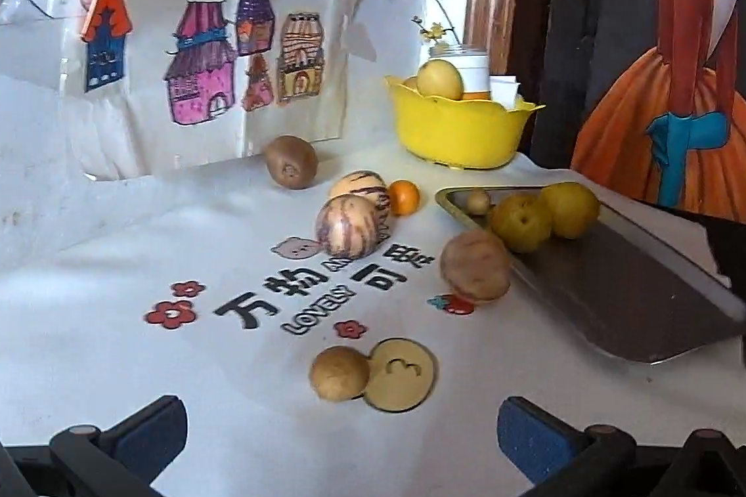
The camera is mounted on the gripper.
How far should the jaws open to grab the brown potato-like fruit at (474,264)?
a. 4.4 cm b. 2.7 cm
a
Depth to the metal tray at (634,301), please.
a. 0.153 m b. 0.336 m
b
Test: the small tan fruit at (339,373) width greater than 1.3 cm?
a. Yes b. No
a
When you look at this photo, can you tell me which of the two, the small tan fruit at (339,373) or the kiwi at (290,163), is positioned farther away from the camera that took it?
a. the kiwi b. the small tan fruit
a
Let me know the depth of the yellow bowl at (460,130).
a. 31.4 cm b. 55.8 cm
b
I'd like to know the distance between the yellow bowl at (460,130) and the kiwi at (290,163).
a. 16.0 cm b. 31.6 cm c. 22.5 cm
c
